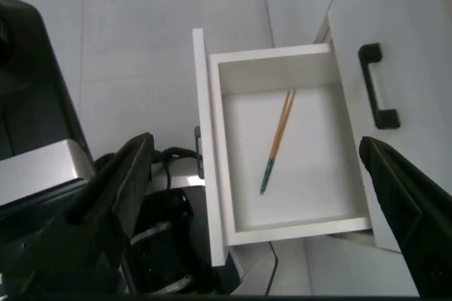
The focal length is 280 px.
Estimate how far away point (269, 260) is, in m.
0.681
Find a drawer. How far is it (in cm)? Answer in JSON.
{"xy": [312, 204], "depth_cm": 55.6}
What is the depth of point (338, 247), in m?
0.553
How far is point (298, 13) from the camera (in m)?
0.622
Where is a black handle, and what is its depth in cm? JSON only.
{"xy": [370, 54], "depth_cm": 32.7}
